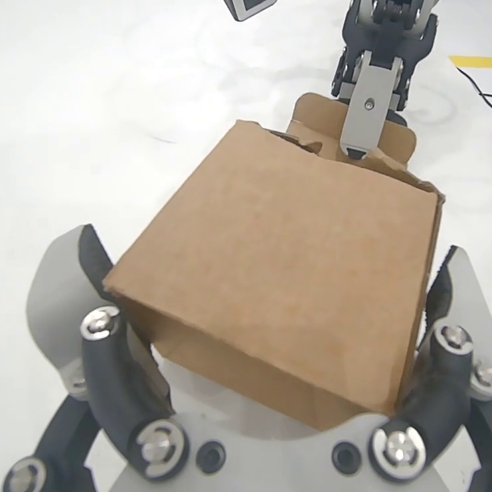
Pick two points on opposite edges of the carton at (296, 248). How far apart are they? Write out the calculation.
Actual size ≈ 8.4 cm
Opposite edges: (176, 191), (422, 308)
Size in pixels = √((422 − 176)² + (308 − 191)²) = 272 px
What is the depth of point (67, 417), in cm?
7.6
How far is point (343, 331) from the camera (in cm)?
8.3
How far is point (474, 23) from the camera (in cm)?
176.5
